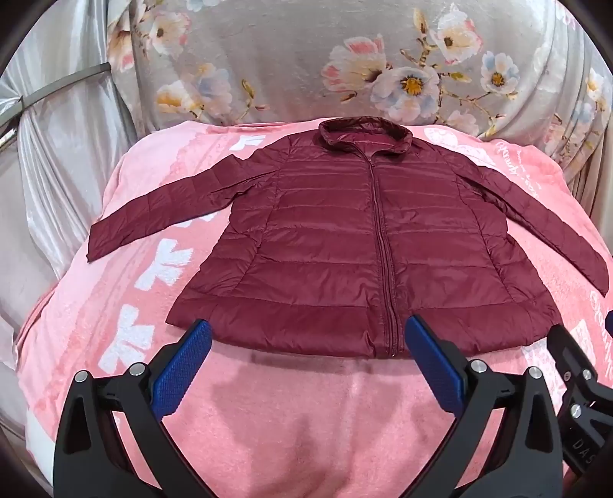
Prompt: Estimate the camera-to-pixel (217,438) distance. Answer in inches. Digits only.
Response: 6.5

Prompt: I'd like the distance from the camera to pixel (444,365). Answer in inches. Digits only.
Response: 2.6

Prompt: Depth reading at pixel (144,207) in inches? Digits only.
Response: 17.9

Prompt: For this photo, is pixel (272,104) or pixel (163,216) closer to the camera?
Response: pixel (163,216)

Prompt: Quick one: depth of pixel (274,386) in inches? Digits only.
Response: 8.1

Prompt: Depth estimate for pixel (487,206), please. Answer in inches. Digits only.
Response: 13.4

